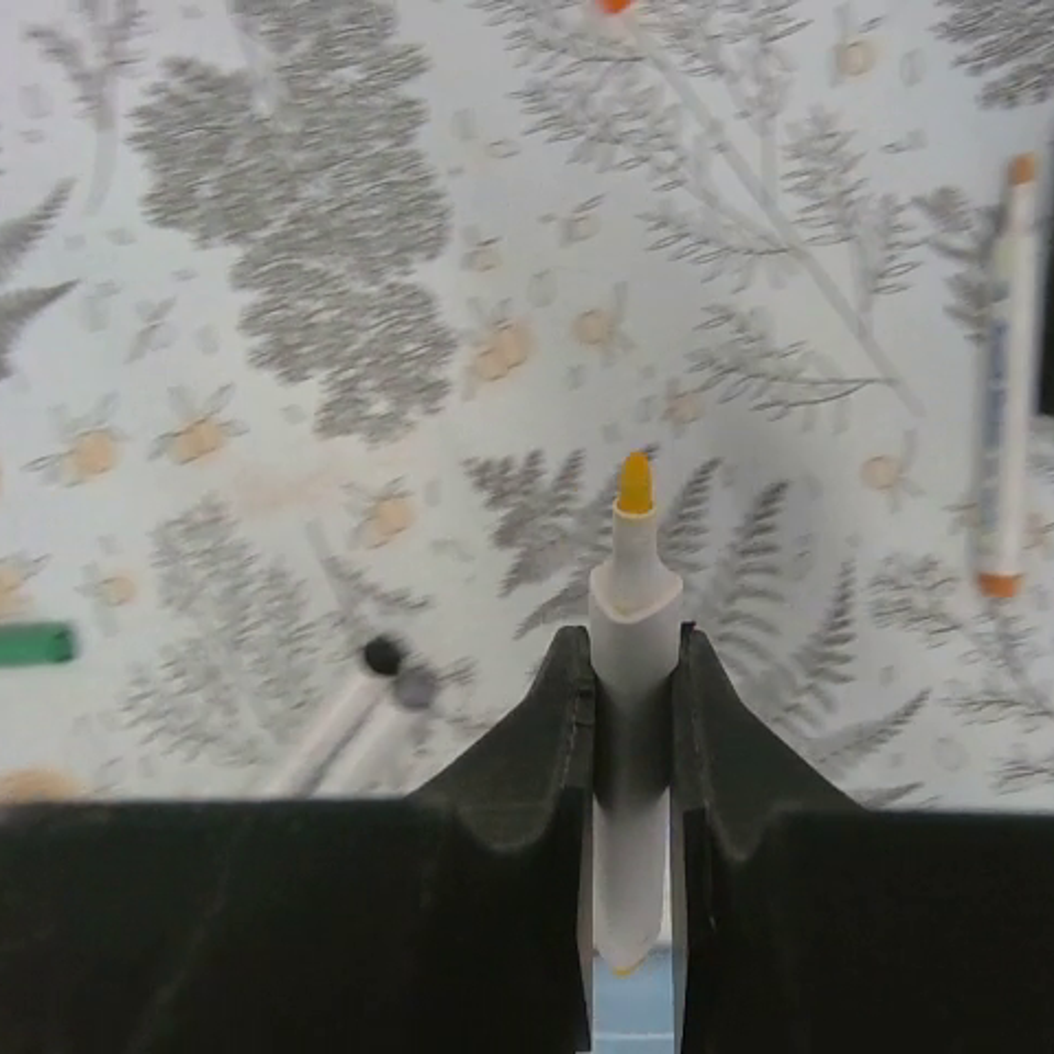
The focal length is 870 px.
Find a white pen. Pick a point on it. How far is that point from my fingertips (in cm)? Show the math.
Where the fingertips would meet: pixel (640, 647), depth: about 14.9 cm
White pen: pixel (1011, 378), depth: about 21.8 cm
Forward = object depth - fingertip depth = 21.8 - 14.9 = 6.9 cm
Right of the fingertips: about 9.3 cm
Down from the fingertips: about -5.9 cm
Distance = sqrt(forward^2 + right^2 + down^2) = sqrt(6.9^2 + 9.3^2 + (-5.9)^2) = 13.0 cm
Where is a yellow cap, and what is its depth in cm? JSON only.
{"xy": [635, 484], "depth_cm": 13.2}
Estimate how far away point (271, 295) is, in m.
0.245
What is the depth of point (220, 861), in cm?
3.3
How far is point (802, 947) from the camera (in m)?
0.042
